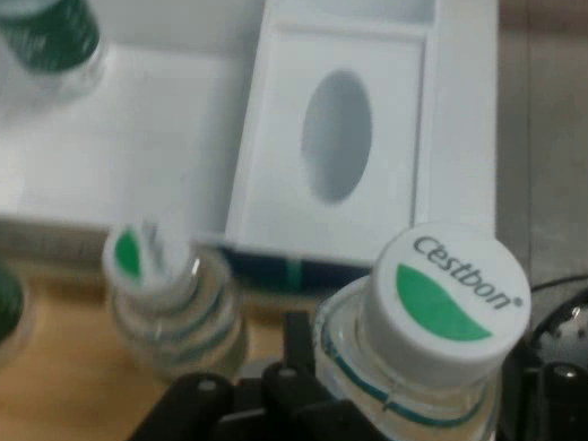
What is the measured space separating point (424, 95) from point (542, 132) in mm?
818

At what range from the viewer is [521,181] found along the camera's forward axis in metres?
1.109

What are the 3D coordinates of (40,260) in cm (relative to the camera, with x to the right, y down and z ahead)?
(-16.0, 2.5, 42.9)

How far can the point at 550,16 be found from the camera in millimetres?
1219

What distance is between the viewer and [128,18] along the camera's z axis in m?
0.503

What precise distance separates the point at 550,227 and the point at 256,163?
32.04 inches

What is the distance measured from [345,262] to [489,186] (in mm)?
148

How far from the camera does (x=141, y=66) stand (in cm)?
49.4

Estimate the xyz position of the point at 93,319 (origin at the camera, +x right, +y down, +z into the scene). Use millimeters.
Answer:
(-125, 62, 425)

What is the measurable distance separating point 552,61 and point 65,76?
956 mm

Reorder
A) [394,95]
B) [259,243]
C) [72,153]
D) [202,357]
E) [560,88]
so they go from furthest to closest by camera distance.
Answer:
[560,88], [72,153], [394,95], [259,243], [202,357]

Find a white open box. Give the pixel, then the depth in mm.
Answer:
(144, 122), 477 mm

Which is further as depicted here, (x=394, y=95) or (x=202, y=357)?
(x=394, y=95)

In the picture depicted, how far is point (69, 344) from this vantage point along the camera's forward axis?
41.9 cm

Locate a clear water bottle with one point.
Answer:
(444, 325)

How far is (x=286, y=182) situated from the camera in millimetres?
380

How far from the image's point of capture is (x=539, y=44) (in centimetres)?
119.9

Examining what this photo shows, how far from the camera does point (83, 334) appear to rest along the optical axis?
0.422 meters

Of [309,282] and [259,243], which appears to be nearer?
[259,243]

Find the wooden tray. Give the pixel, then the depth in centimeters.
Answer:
[42,427], 40.2 centimeters
